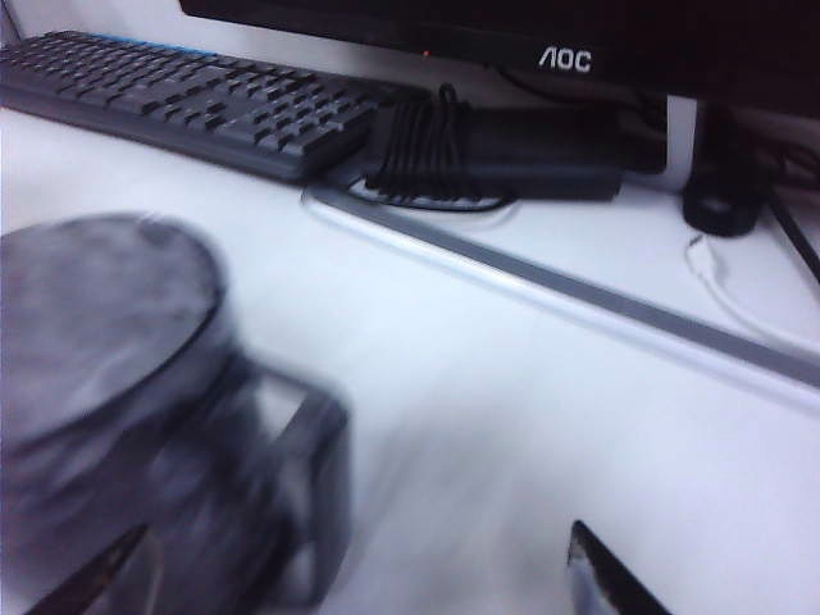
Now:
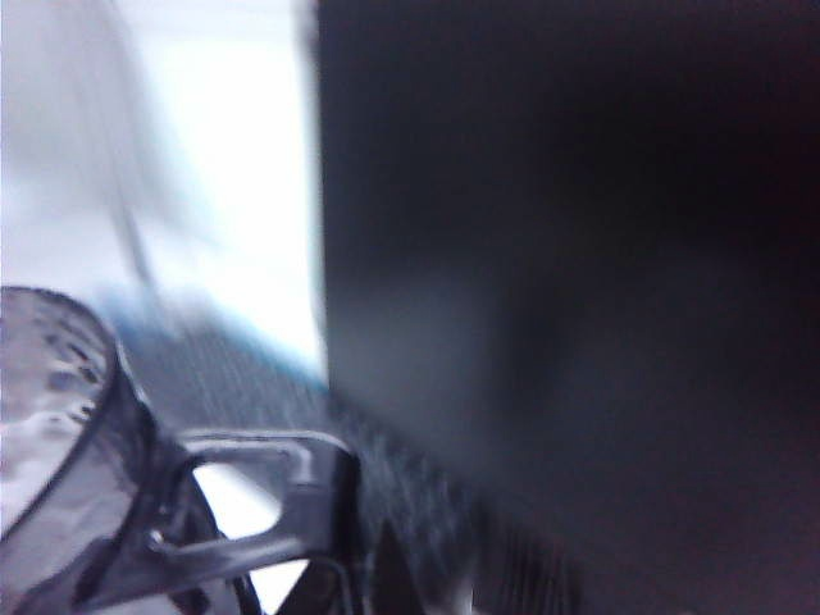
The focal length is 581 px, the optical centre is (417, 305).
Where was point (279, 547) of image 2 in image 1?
moved
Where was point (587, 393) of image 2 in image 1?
out of view
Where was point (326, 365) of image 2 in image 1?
out of view
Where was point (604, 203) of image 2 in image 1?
out of view
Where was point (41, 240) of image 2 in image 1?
out of view
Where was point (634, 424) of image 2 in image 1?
out of view
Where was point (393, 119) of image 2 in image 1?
out of view
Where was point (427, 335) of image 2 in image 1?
out of view
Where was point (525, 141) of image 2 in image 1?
out of view
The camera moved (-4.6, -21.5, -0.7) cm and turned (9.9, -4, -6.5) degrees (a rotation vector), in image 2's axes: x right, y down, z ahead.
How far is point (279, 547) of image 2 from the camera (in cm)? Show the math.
Match in image 1: it moved, so can't triangulate
Depth ≈ 6.8 cm
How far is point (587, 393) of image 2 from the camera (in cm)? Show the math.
Match in image 1: out of view, so can't triangulate
Depth ≈ 25.9 cm
